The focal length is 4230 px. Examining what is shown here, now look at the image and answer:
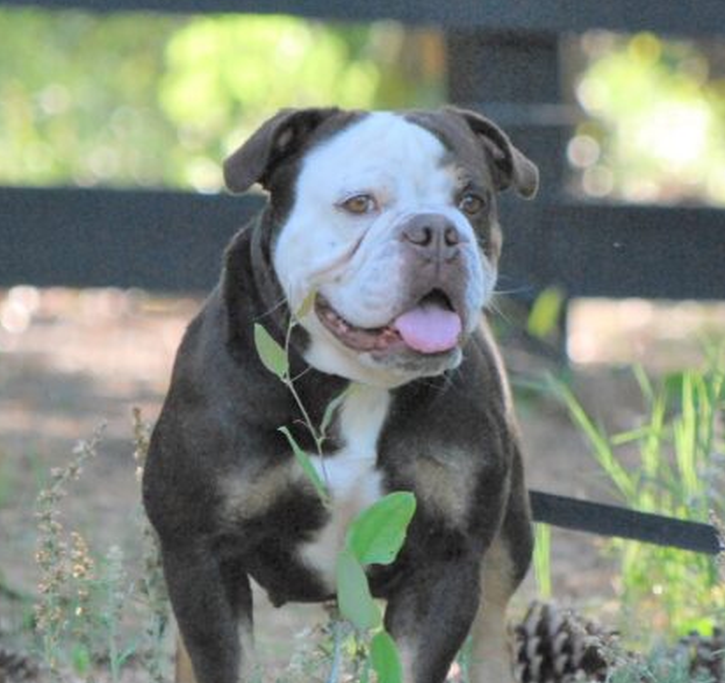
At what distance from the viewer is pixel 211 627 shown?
6.11 metres

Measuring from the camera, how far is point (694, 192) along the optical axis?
22695 millimetres

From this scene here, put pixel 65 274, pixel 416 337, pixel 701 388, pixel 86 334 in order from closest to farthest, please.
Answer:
pixel 416 337
pixel 701 388
pixel 65 274
pixel 86 334

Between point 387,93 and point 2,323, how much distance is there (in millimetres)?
3975

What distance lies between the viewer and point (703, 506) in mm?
7527

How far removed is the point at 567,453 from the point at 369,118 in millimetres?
5373

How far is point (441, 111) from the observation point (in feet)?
21.6

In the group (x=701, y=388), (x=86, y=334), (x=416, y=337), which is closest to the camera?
(x=416, y=337)

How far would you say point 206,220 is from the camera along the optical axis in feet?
36.1

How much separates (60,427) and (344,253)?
21.4ft

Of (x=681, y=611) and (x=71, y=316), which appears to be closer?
(x=681, y=611)

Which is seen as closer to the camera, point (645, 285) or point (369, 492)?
point (369, 492)

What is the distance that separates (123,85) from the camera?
21.6 metres

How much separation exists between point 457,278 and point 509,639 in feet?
4.91

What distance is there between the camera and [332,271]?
6040 millimetres

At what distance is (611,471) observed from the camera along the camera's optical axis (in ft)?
26.5

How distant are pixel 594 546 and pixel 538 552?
168 centimetres

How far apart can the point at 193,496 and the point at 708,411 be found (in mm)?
1910

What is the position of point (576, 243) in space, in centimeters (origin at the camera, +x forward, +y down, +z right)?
(1120, -26, 57)

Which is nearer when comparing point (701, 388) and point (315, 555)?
point (315, 555)

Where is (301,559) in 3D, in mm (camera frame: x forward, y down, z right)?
(6267, 323, -91)

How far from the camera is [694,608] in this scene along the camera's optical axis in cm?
800

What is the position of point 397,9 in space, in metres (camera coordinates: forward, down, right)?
(10.98, -0.86, 0.09)
